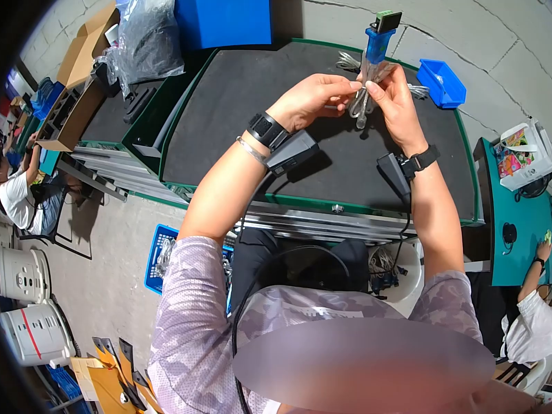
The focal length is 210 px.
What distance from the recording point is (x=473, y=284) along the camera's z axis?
0.704 meters

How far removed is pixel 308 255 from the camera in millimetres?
1042

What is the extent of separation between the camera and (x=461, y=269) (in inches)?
9.77

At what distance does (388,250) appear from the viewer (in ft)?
3.182

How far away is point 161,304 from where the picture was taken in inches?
8.38

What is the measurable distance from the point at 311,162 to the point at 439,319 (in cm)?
32.2

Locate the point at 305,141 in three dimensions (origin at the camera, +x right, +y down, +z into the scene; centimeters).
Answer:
(3.6, -8.4, 26.1)

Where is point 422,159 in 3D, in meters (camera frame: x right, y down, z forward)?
(0.215, -0.073, 0.254)

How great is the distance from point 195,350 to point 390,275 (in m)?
1.021

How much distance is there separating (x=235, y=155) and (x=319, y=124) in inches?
15.83

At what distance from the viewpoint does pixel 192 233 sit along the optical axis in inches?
11.47

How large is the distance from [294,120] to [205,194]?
0.530 ft

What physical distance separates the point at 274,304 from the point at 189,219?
173 mm

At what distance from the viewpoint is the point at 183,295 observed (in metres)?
0.217

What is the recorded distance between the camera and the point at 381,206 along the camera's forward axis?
1.119 feet

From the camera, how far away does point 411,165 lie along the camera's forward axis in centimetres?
26.9

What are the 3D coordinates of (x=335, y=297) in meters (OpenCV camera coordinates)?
(0.095, 0.150, 0.315)
